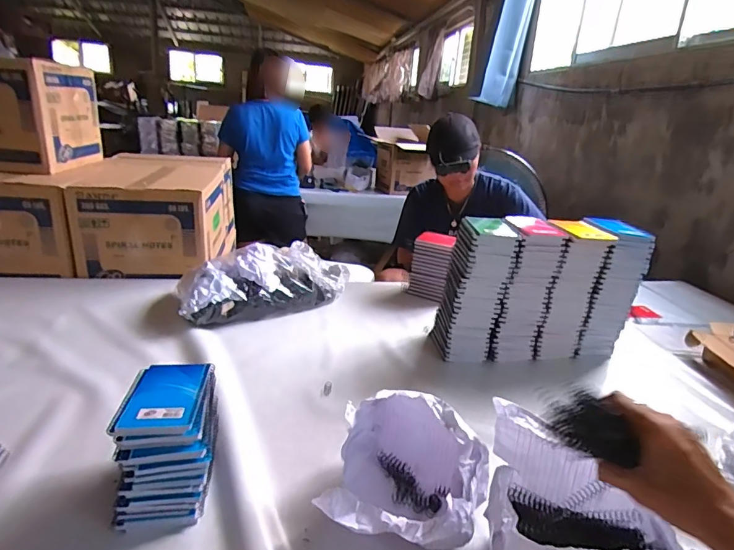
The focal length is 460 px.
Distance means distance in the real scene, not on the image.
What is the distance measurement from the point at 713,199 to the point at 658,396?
1140 millimetres

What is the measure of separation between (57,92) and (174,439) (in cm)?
132.3

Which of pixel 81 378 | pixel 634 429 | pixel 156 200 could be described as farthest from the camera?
pixel 156 200

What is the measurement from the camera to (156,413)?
1.761ft

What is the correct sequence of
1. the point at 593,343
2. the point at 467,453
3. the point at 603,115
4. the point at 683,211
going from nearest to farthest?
the point at 467,453, the point at 593,343, the point at 683,211, the point at 603,115

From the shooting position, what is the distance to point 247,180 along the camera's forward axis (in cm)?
256.1

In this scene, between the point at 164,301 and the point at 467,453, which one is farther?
the point at 164,301

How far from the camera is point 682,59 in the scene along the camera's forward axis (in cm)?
181.3

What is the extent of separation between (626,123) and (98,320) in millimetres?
2316

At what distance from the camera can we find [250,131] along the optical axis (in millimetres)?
2421

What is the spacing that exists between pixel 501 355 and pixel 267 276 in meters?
0.584

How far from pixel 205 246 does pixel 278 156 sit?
131.2 centimetres

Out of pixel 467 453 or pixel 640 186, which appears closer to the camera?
pixel 467 453

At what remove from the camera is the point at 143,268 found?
132.1 cm

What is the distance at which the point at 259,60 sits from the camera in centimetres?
236.8

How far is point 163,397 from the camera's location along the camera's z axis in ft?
1.846

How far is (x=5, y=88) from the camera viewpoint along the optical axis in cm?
133.9

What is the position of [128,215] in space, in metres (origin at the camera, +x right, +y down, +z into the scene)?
(-0.667, -0.165, 1.272)

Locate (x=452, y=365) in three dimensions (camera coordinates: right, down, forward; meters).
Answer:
(0.182, 0.194, 0.973)

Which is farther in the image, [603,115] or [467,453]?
[603,115]

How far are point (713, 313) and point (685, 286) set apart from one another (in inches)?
8.23

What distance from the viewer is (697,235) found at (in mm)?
1717

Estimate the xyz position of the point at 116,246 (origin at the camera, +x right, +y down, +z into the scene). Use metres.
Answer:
(-0.704, -0.079, 1.281)
